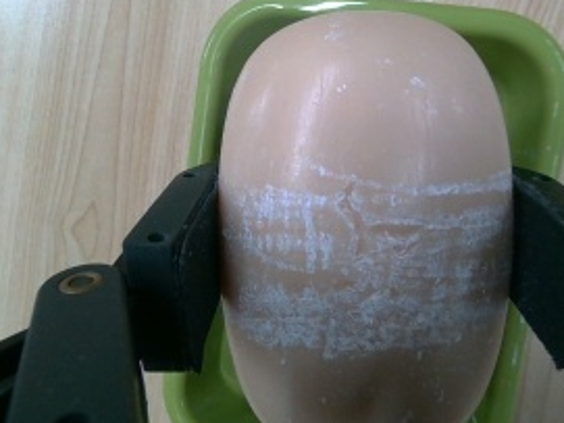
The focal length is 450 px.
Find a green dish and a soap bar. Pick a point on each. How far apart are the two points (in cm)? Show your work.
Green dish: pixel (517, 48), depth ≈ 10.4 cm
Soap bar: pixel (365, 159), depth ≈ 6.4 cm
Difference across the image ≈ 4.8 cm
Depth difference = 10.4 - 6.4 = 4.0 cm
Straight-line distance = sqrt(difference across the image^2 + depth difference^2) = sqrt(4.8^2 + 4.0^2) = 6.2 cm
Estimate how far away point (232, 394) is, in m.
0.13
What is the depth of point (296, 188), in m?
0.07
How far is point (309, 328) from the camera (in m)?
0.07
